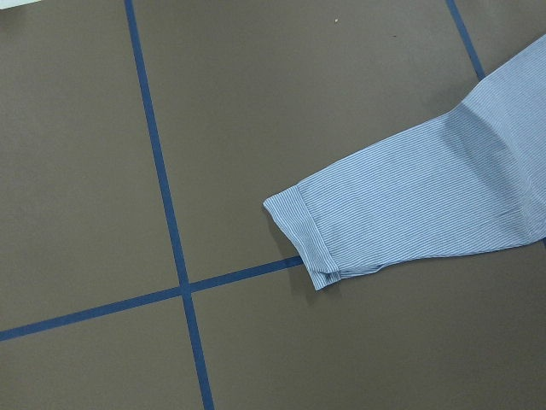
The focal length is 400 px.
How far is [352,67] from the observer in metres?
0.484

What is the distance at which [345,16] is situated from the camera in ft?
1.639

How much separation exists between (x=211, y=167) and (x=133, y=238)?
116 mm

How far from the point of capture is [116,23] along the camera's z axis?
1.624 feet

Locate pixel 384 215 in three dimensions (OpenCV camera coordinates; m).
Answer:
(0.124, 0.009, 0.443)

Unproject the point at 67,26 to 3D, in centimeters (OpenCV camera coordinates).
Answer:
(-25.7, -22.6, 49.4)

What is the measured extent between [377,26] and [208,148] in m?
0.262

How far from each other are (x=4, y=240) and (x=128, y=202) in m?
0.140

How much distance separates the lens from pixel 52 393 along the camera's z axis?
0.402m

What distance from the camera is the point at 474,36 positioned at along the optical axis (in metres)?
0.495

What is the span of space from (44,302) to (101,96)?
0.242 metres

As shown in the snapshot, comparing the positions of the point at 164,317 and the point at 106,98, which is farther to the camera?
the point at 106,98

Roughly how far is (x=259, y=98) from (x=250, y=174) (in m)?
0.095

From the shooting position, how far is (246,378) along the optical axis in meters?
0.407

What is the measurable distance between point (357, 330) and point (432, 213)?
6.04 inches

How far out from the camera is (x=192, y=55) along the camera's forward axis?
48.6cm

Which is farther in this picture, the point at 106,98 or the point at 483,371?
the point at 106,98

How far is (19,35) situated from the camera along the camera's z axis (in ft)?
1.609

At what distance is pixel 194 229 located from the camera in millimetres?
440

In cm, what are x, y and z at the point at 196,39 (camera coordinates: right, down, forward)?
(-9.5, -20.7, 49.1)
